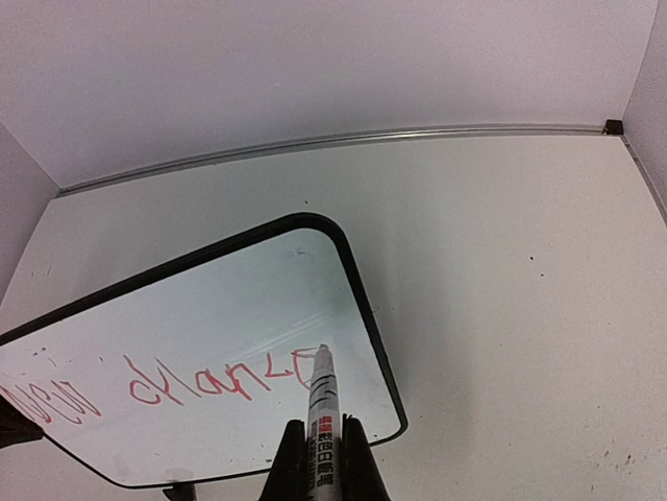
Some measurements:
depth from camera for the white marker at 321,402
Report lengths in cm. Number only.
=> 9.6
Please tell me the depth of the spot at pixel 276,405 as seen from the camera. Report lengths in cm. Number only.
=> 21.7
How far is the spot at pixel 208,285 from where the picture was taken, in cm? Number only.
=> 16.0
Now find how far the white marker at 321,402 is from the spot at pixel 316,284. Report lengths in cm. Number only.
=> 7.8
